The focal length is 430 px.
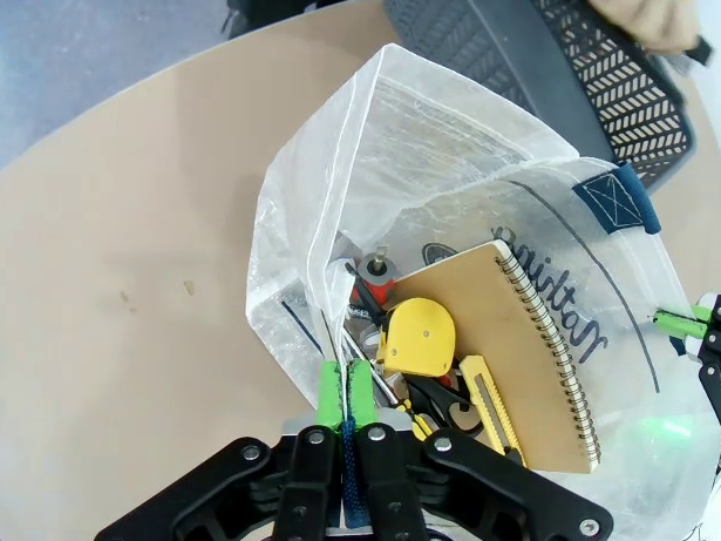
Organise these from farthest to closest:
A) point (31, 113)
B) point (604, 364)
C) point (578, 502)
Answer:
1. point (31, 113)
2. point (604, 364)
3. point (578, 502)

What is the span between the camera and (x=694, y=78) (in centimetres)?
52.9

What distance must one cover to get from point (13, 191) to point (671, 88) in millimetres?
658

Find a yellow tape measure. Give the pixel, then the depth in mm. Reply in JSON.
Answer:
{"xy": [419, 338], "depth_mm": 315}

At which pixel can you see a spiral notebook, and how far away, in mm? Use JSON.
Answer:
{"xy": [515, 350], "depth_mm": 295}

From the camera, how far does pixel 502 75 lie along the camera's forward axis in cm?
28.3

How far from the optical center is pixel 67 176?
316mm

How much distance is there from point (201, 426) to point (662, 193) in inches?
25.25

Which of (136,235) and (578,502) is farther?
(136,235)

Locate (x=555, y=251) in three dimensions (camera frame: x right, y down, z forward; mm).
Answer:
(119, -12, 242)

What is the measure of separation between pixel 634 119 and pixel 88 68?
1.509 m

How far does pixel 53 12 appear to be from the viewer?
41.95 inches

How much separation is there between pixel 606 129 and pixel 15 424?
722mm

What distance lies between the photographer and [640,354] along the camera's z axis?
245 millimetres

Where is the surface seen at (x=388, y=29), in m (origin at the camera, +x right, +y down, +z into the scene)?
(0.029, -0.246, 0.388)

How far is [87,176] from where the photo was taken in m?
0.321

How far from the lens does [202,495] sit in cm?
8.1

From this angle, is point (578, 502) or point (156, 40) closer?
point (578, 502)

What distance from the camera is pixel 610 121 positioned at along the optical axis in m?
0.424
